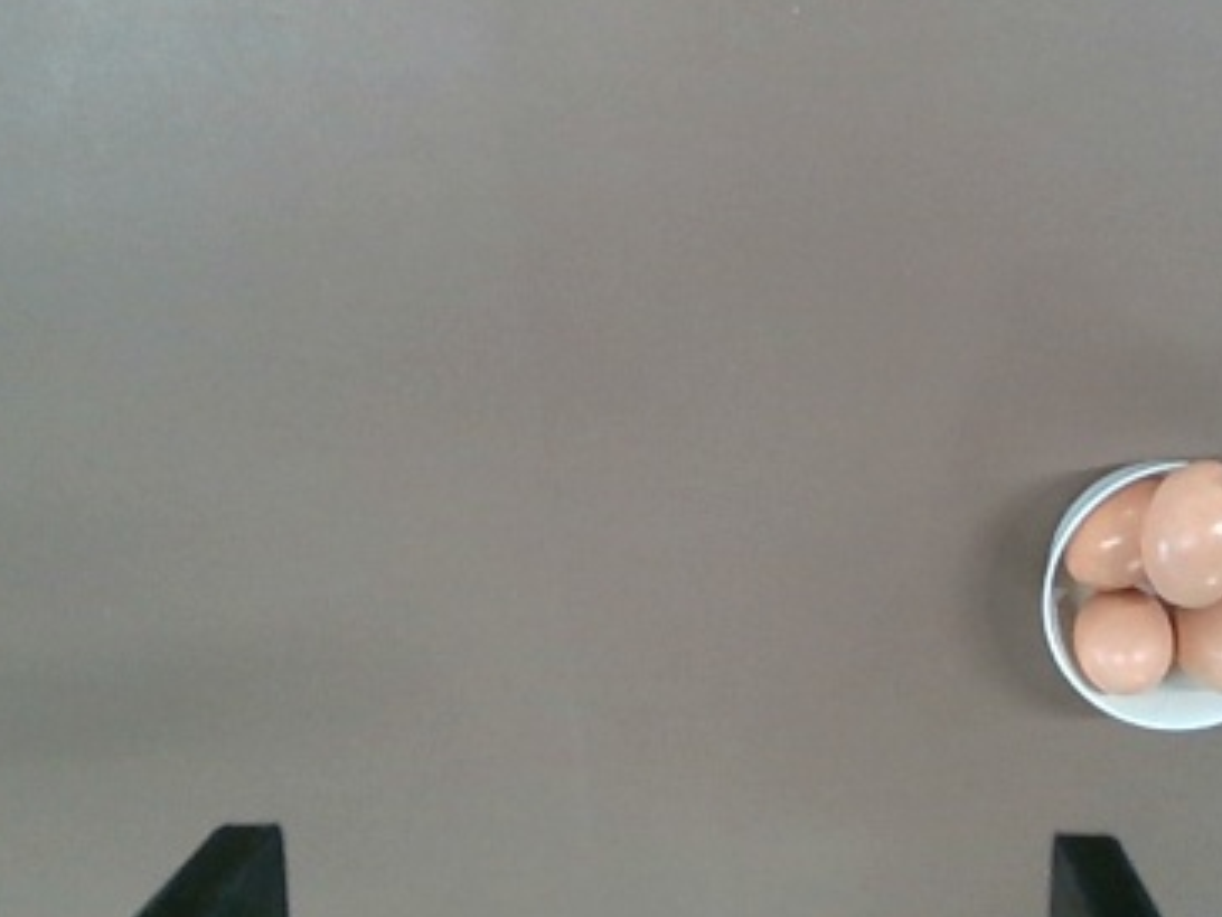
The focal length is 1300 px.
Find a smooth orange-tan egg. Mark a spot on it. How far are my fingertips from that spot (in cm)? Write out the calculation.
Where the fingertips would meet: pixel (681, 861), depth ≈ 16.4 cm
Smooth orange-tan egg: pixel (1119, 633), depth ≈ 55.3 cm
Ahead = object depth − fingertip depth = 55.3 − 16.4 = 38.9 cm
Right of the fingertips ≈ 16.1 cm
Down from the fingertips ≈ 4.5 cm
Total distance = √(ahead² + right² + down²) = √(38.9² + 16.1² + 4.5²) = 42.3 cm
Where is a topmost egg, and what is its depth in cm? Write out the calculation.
Location: (1203, 518)
Edges: (1198, 461), (1198, 606)
Apparent size = 606 − 461 = 145 px
True size ≈ 6.0 cm
Depth = focal length × true size ÷ apparent size = 1300 × 6.0 ÷ 145 = 53.8 cm
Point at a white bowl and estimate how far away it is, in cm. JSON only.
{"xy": [1180, 703], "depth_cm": 57.4}
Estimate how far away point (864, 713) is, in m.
0.607
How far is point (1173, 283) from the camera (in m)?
0.565
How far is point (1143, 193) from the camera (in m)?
0.556
